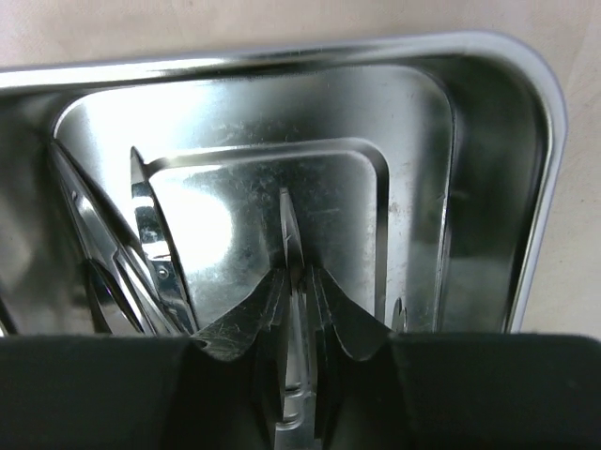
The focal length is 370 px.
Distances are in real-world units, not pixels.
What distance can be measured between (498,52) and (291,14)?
0.207 feet

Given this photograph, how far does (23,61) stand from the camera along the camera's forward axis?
114 mm

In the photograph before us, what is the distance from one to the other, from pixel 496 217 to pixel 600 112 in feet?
0.208

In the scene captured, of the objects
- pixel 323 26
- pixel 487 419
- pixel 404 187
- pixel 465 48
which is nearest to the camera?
pixel 487 419

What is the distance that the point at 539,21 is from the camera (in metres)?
0.119

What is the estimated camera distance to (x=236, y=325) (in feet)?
0.275

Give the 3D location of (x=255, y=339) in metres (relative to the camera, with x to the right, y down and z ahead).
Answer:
(-0.009, 0.023, 0.074)

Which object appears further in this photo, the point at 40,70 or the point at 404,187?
the point at 404,187

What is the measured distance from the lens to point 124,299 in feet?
0.483

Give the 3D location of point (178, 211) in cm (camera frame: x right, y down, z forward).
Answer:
(-4.4, -0.5, 13.7)

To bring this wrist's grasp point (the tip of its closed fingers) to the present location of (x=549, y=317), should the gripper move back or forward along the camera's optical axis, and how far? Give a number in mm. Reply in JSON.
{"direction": "forward", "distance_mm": 22}

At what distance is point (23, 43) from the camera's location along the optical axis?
11.2 cm

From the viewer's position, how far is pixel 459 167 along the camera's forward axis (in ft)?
0.441

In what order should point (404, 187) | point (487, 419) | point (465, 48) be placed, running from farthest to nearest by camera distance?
point (404, 187)
point (465, 48)
point (487, 419)

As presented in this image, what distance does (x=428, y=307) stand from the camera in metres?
0.165

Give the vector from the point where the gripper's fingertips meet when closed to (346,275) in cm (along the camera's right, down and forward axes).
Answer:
(2.3, 0.3, 0.5)

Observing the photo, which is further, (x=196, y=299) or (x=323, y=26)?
(x=196, y=299)

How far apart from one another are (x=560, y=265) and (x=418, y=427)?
0.169 metres

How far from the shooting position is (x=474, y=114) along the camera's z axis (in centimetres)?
12.0

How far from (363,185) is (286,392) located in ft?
0.360

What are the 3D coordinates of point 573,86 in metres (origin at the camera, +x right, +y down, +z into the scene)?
(0.097, -0.048, 0.129)

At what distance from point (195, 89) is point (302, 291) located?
8.7 cm

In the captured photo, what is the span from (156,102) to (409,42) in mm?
82

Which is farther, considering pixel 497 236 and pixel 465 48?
pixel 497 236

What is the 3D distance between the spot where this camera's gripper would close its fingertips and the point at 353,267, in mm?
26

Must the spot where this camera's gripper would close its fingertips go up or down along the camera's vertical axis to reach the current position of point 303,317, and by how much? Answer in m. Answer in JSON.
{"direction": "down", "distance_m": 0.022}

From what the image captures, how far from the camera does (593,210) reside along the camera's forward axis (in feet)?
0.492
